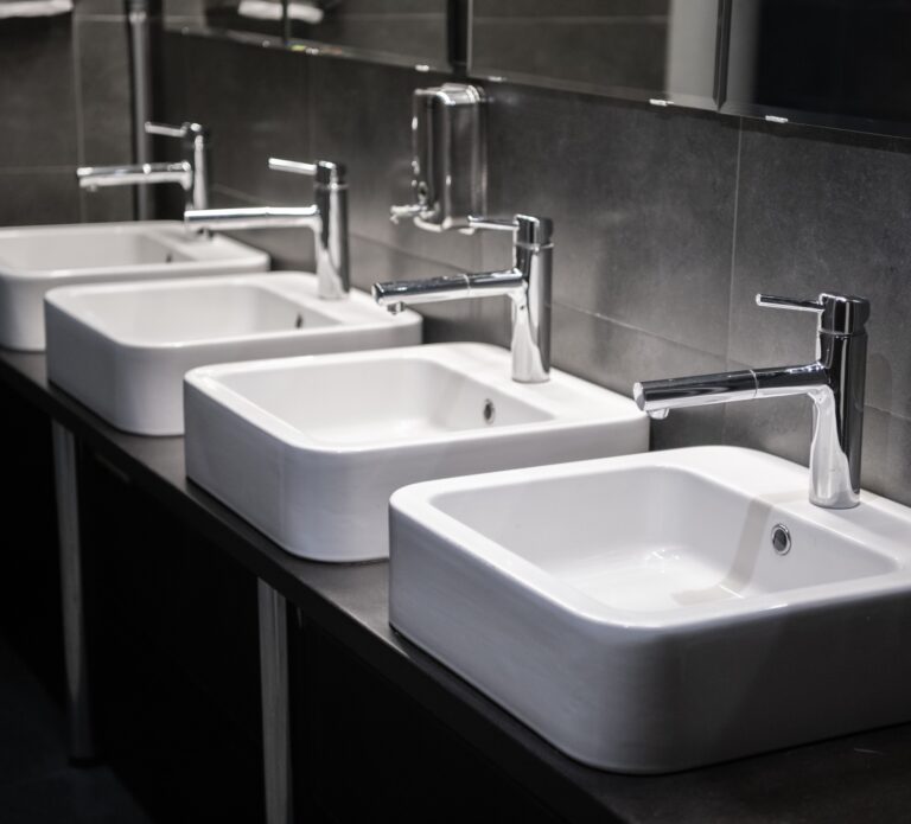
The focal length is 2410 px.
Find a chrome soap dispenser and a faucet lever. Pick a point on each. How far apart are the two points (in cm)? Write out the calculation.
Chrome soap dispenser: pixel (446, 158), depth ≈ 281.0 cm
Faucet lever: pixel (827, 311), depth ≈ 217.2 cm
Difference across the image ≈ 40.2 cm
Depth difference = 281.0 − 217.2 = 63.8 cm
Straight-line distance = √(difference across the image² + depth difference²) = √(40.2² + 63.8²) = 75.4 cm
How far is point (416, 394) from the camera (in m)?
2.742
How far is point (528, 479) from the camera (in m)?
2.240
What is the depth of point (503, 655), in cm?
202.5
